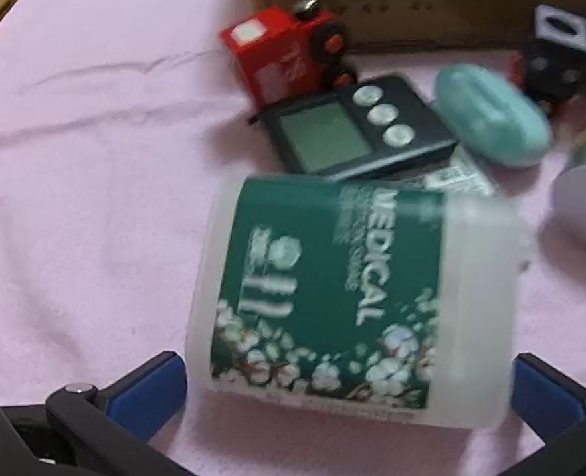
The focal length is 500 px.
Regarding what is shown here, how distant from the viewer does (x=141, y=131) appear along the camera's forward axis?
0.22 m

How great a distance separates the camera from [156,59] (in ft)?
0.85

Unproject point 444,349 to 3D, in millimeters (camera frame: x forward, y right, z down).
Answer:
(110, 35, 26)

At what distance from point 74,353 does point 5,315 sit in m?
0.04

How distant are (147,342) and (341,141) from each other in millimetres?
101

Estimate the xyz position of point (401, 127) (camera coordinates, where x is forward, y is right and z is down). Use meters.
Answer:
(0.184, 0.041, -0.043)

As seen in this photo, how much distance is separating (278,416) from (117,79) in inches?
7.87

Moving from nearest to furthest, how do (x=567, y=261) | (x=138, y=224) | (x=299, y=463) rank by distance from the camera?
(x=299, y=463)
(x=567, y=261)
(x=138, y=224)

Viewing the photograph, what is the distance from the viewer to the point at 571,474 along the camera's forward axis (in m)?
0.06

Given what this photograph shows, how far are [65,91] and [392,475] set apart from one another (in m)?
0.25

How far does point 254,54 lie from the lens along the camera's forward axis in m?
0.18

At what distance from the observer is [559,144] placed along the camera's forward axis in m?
0.20

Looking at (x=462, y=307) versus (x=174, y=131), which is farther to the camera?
(x=174, y=131)

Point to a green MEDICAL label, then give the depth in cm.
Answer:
[354,298], 11.5 cm

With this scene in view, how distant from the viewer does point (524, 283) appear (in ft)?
0.53

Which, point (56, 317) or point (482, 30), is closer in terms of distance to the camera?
point (56, 317)

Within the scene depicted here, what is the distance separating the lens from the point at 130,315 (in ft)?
0.55

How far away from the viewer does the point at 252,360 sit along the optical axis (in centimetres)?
11.6
